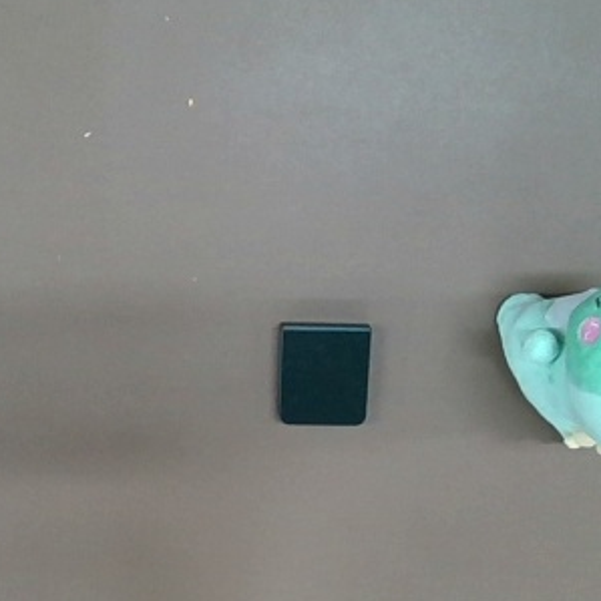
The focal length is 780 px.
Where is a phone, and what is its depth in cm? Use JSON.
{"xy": [322, 374], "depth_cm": 63.0}
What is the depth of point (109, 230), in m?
0.62
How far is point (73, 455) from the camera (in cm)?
67.5
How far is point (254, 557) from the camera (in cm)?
69.3
